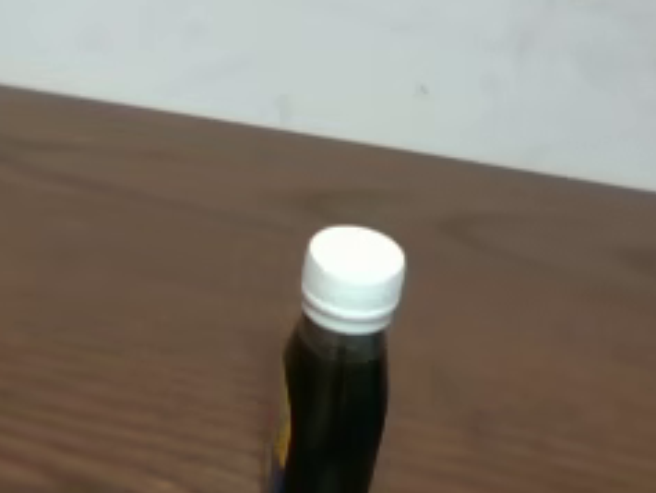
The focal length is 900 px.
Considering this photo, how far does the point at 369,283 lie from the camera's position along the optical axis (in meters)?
0.26

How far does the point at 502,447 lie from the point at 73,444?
173mm

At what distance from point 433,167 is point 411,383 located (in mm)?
239

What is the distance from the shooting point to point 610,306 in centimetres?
48.3

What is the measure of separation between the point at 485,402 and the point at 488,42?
0.904 feet

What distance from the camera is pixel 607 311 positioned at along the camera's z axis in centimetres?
47.7

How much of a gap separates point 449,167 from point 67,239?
26.6cm

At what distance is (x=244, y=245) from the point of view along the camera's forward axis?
486mm

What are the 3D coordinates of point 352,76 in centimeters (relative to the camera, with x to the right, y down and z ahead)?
(1.6, -11.2, 60.2)

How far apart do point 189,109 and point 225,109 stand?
0.083ft

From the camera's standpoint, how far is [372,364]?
273 mm

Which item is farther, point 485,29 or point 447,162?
point 447,162

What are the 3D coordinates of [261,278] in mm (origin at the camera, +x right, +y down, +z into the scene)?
(-34, 17, 460)

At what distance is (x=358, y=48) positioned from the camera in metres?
0.59

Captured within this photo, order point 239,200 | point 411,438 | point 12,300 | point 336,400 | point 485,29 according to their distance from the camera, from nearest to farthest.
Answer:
point 336,400 → point 411,438 → point 12,300 → point 239,200 → point 485,29

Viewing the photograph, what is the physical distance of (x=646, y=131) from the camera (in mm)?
603

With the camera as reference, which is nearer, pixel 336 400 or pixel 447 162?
pixel 336 400

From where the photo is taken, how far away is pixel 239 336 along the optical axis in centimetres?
41.4

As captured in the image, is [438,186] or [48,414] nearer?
[48,414]

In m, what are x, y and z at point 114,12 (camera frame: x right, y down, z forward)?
(-0.141, -0.154, 0.596)

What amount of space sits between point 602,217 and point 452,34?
15.1 centimetres

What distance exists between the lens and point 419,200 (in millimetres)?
563

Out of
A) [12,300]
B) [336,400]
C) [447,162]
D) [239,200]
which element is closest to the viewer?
[336,400]
